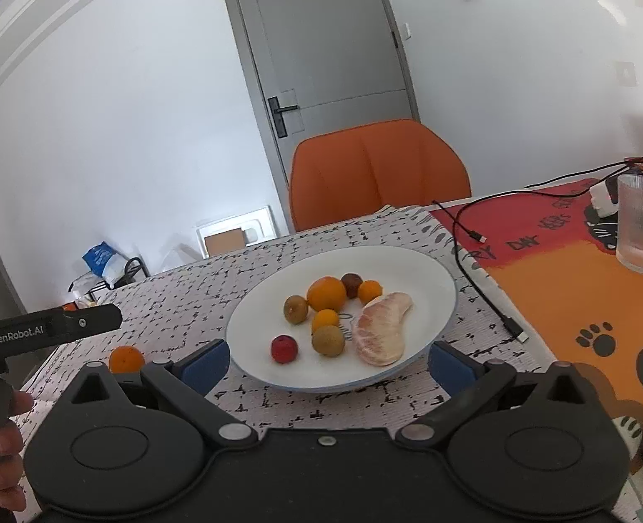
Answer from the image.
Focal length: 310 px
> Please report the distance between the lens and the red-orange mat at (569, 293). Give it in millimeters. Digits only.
243
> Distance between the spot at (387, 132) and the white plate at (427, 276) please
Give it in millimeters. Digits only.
647
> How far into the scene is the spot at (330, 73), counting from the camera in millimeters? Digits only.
1492
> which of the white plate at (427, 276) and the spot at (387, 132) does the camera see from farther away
spot at (387, 132)
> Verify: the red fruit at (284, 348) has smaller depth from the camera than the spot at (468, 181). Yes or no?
Yes.
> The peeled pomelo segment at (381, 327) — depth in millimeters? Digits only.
251
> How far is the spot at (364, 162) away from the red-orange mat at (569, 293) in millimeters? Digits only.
655
